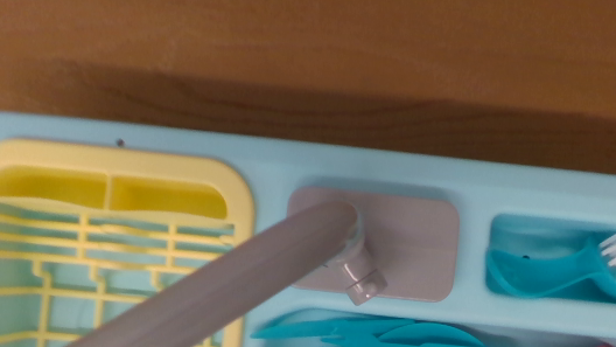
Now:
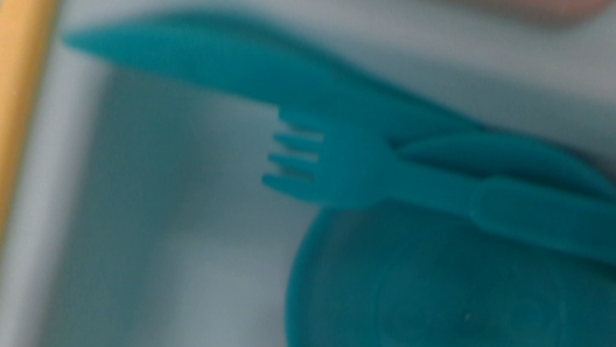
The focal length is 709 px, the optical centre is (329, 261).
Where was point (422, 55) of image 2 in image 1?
[383, 315]
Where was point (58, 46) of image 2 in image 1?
[247, 338]
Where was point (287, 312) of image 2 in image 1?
out of view
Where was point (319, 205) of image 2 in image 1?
out of view
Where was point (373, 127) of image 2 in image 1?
[366, 332]
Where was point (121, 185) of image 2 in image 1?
out of view
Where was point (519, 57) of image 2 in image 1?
[420, 312]
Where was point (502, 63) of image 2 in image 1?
[414, 315]
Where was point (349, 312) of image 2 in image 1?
out of view
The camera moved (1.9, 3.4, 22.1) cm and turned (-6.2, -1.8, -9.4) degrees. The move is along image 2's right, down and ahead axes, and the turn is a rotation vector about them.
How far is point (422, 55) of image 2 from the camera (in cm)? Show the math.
In image 1: (383, 315)
Lens distortion: small
Without the rotation = (383, 315) rotated by (6.2, 1.8, 9.4) degrees = (402, 248)
Parallax in y = 248 - 55 = 193 px
Pixels from centre = 248 - 261 = -13 px
Depth = (focal length · move down - pixels from centre · move ahead) / parallax = (709 · 3.4 - (-13) · 22.1) / 193 = (2410.6 - (-287.3)) / 193 = 2697.9 / 193 = 14.0 cm
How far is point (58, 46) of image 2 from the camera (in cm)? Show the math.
In image 1: (247, 338)
Lens distortion: small
Without the rotation = (247, 338) rotated by (6.2, 1.8, 9.4) degrees = (265, 249)
Parallax in x = 265 - 58 = 207 px
Pixels from centre = 265 - 329 = -64 px
Depth = (focal length · move right - pixels from centre · move ahead) / parallax = (709 · 1.9 - (-64) · 22.1) / 207 = (1347.1 - (-1414.4)) / 207 = 2761.5 / 207 = 13.3 cm
